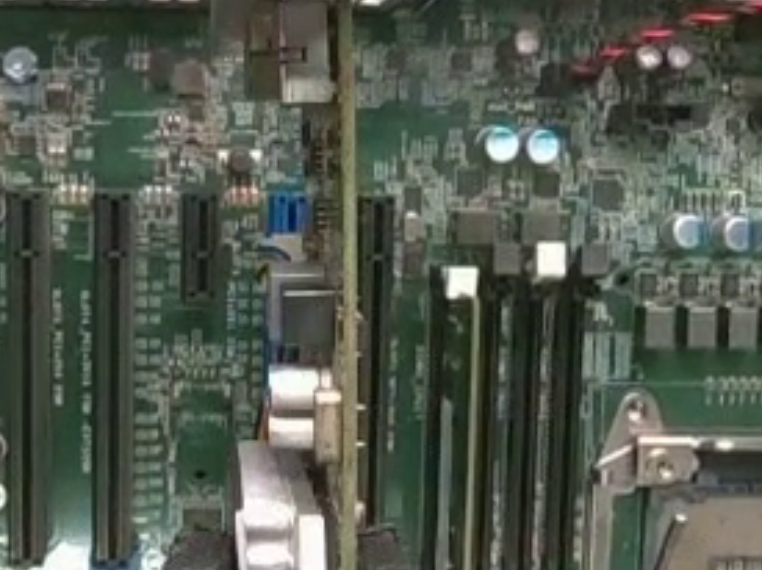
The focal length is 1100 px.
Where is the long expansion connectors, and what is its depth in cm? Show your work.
Pixel: (109, 358)
Edges: (112, 195), (112, 560)
Apparent size = 560 - 195 = 365 px
Actual size ≈ 8.9 cm
Depth = focal length × actual size / apparent size = 1100 × 8.9 / 365 = 26.8 cm
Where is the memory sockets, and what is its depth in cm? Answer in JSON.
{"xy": [530, 441], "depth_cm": 26.6}
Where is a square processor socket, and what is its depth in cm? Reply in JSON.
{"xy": [738, 565], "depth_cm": 27.2}
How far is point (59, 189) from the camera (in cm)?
26.0
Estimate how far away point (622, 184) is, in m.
0.264
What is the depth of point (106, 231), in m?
0.251
